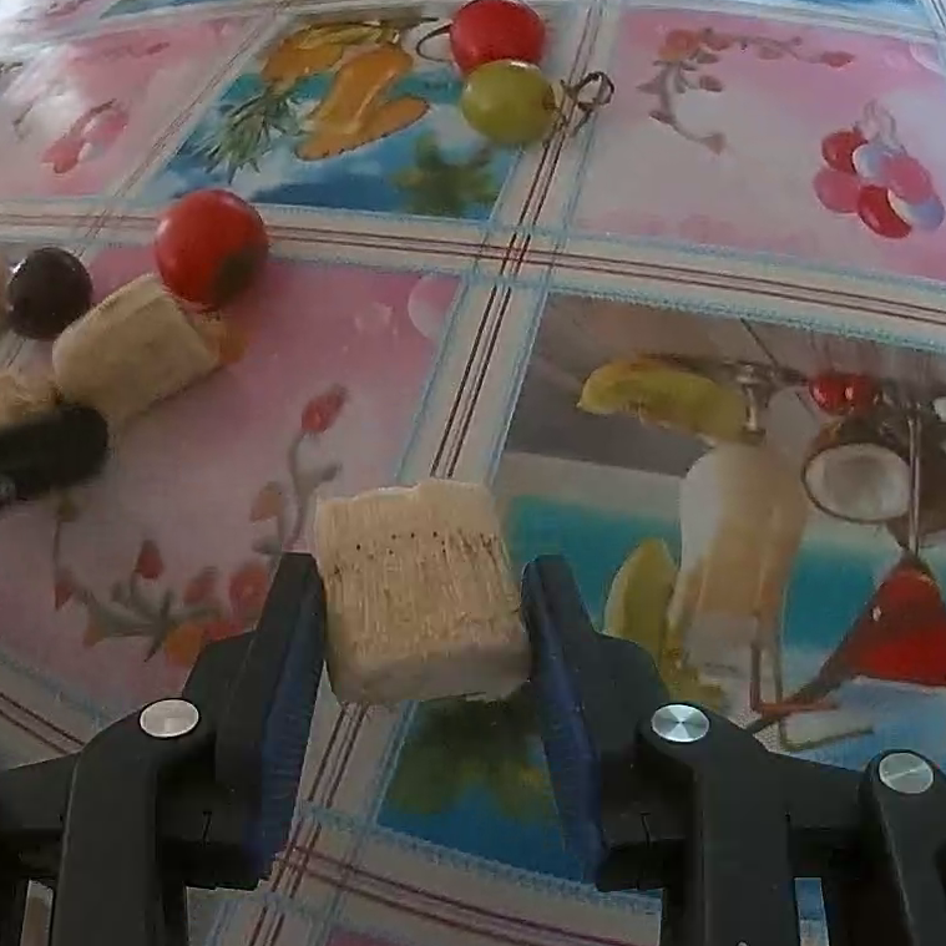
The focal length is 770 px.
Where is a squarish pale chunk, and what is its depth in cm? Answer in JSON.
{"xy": [424, 606], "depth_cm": 10.0}
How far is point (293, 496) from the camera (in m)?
0.17
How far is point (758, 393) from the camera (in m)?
0.16
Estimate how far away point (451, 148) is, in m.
0.23
